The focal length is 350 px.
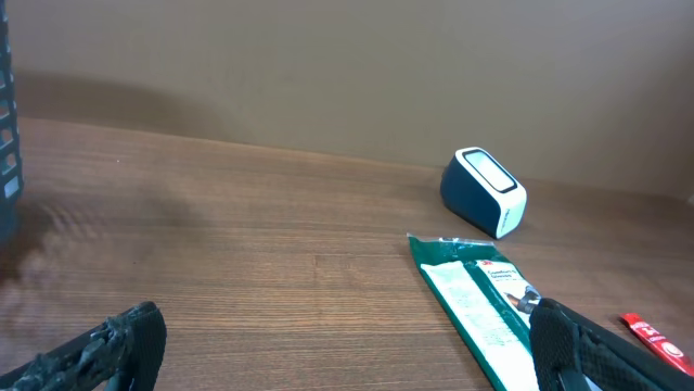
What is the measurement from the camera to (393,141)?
65.1cm

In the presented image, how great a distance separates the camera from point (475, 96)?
2.056 feet

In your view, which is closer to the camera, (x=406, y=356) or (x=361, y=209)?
(x=406, y=356)

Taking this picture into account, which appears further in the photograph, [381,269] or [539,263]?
[539,263]

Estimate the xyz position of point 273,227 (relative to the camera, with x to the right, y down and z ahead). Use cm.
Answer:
(-8.7, 3.6, 41.2)

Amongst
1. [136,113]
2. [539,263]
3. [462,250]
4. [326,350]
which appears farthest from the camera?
[136,113]

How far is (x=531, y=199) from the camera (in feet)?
2.140

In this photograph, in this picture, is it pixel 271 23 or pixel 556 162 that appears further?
pixel 556 162

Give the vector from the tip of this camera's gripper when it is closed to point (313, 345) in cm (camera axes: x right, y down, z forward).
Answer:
(-2.7, 8.8, 19.0)

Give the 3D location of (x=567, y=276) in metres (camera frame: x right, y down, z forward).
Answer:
(0.285, 0.104, 0.454)

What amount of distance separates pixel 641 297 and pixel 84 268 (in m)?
0.630

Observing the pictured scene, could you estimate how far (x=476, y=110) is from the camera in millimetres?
642

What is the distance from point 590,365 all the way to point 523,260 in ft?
1.475

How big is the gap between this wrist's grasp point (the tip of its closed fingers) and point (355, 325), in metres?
0.233

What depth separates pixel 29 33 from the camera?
1.567 ft

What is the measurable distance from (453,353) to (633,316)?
0.810 ft

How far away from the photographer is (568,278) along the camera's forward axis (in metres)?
0.452

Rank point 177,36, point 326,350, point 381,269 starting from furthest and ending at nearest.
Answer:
1. point 177,36
2. point 381,269
3. point 326,350

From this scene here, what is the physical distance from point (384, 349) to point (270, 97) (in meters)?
0.431

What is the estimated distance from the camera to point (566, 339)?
2.82 inches

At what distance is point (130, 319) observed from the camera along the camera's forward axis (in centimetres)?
8.1

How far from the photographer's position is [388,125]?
2.072 feet

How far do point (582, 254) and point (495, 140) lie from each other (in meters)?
0.264

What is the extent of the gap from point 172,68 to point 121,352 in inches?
21.63

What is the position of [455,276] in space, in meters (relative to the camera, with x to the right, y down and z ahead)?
(0.119, 0.089, 0.391)

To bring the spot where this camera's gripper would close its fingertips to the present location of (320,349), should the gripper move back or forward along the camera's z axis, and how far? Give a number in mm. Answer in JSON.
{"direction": "forward", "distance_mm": 190}

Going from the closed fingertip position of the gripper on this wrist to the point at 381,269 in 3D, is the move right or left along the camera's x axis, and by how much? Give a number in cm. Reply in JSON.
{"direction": "right", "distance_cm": 3.7}
